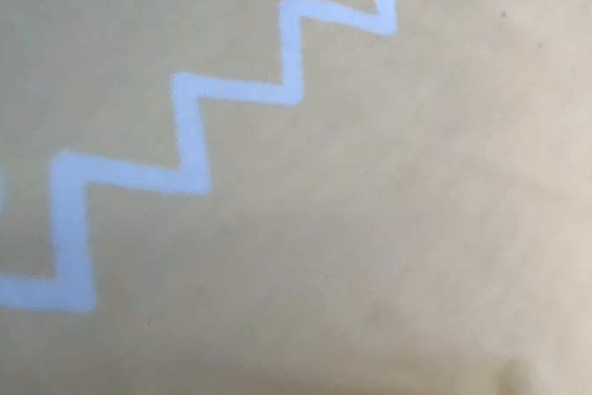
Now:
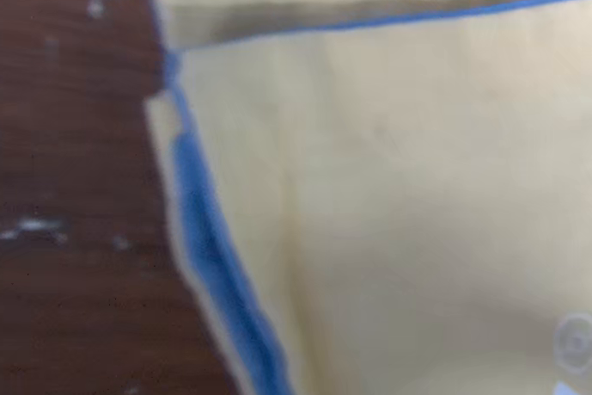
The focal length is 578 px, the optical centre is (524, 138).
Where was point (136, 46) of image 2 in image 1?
out of view
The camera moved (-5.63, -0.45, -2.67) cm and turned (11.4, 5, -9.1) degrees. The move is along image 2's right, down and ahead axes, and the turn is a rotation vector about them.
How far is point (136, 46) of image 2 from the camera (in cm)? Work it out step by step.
Match in image 1: out of view, so can't triangulate
Depth: about 8.9 cm
